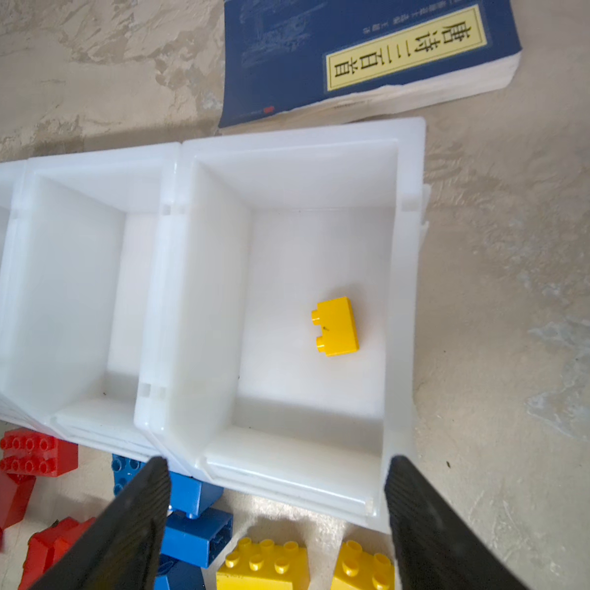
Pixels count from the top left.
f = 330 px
If the arm reached for the image centre instead of the blue lego seen at (196, 539), which way would it need to shift to reach the blue lego seen at (196, 539), left or right?
Left.
If you flipped this picture across its horizontal axis, on which side of the book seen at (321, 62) would the blue lego seen at (196, 539) be: right or left?
Left.
If y grows downward from the top of the photo, does the small yellow brick seen at (364, 572) have a bigger y than the book?
Yes.
